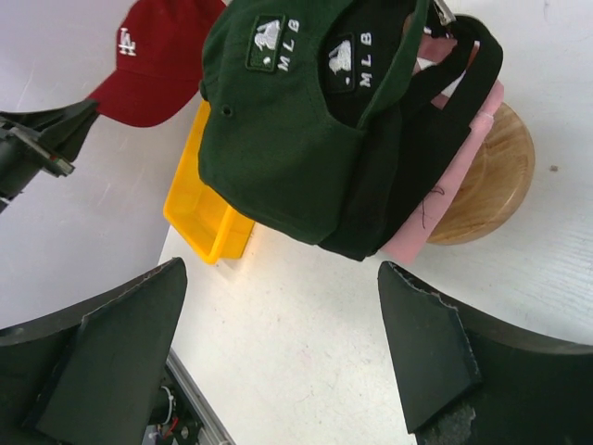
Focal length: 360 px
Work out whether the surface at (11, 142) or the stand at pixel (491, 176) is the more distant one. surface at (11, 142)
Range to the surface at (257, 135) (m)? 0.196
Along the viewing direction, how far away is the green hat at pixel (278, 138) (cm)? 19.1
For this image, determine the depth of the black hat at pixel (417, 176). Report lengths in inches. 8.6
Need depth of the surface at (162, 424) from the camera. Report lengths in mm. 650
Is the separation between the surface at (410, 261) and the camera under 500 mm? Yes.
